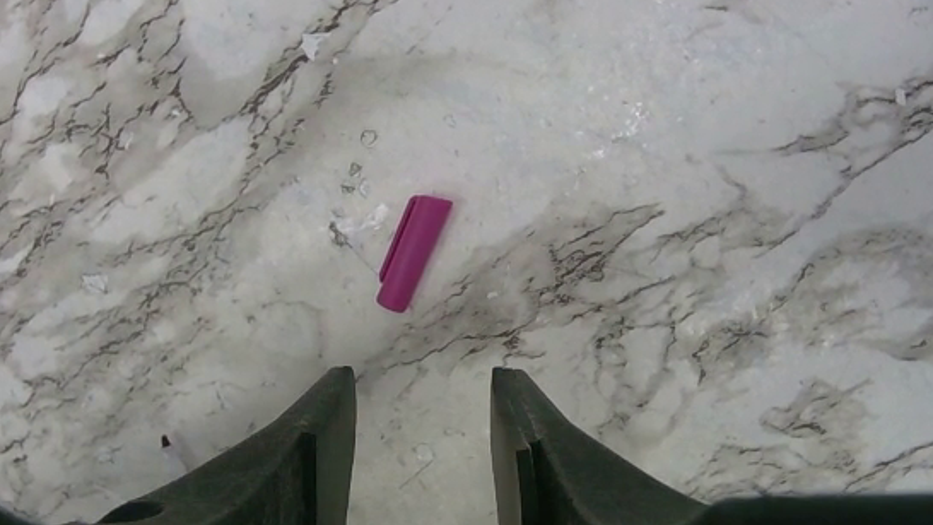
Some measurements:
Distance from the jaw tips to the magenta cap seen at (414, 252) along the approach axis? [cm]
7.6
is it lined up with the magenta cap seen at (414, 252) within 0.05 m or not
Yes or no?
yes
